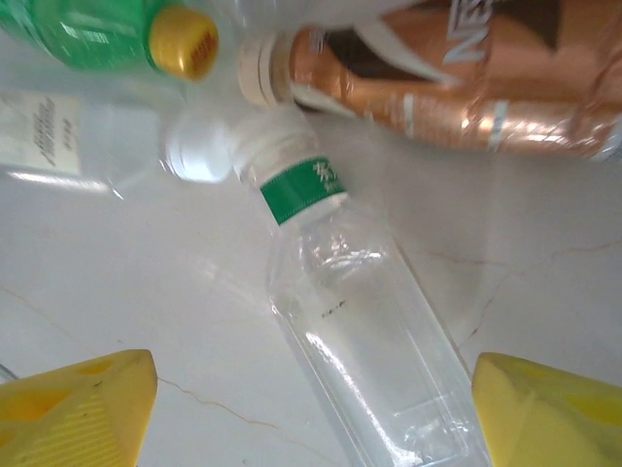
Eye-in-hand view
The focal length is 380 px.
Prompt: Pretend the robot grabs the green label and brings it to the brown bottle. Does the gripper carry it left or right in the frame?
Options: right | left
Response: right

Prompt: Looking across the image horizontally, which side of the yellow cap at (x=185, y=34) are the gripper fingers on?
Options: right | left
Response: right

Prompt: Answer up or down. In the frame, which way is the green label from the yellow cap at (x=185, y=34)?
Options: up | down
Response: down

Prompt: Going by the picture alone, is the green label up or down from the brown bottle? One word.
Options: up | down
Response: down

